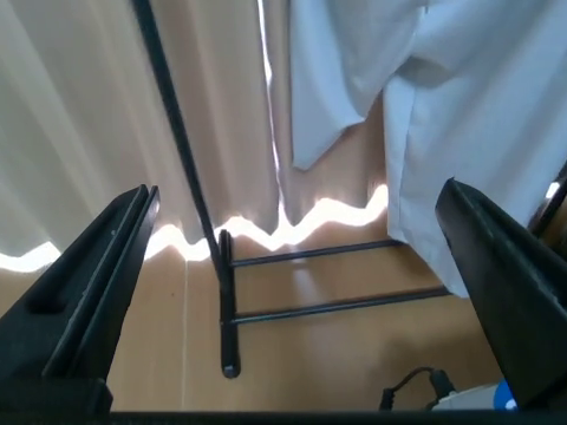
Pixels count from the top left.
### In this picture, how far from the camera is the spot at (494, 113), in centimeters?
42 centimeters.

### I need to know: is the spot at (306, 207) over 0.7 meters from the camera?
Yes.

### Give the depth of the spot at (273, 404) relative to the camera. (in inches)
30 inches.

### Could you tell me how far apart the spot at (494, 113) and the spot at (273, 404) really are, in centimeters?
64 centimeters.

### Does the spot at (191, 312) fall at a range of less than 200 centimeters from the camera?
Yes.

